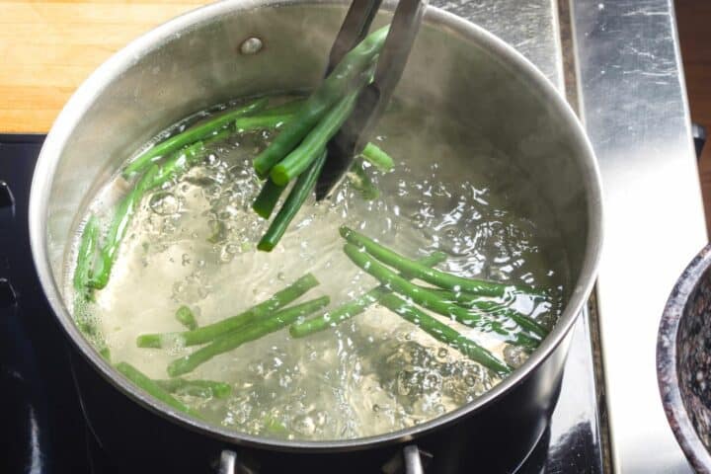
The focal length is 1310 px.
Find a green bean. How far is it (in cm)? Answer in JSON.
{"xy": [424, 270], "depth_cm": 56.8}
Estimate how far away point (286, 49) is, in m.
0.63
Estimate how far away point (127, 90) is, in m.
0.59
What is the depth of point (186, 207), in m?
0.60
